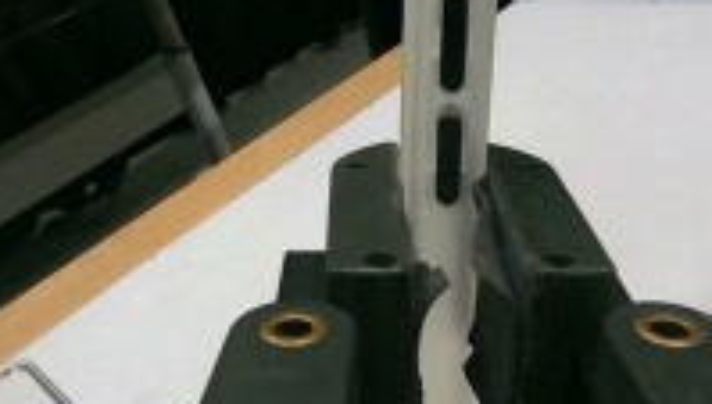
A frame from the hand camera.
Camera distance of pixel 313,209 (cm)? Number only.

46.8

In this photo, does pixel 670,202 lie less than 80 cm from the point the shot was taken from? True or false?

True

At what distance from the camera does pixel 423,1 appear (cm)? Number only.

10.0

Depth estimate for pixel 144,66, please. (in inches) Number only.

72.3

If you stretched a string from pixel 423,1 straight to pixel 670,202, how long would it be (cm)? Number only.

31.3

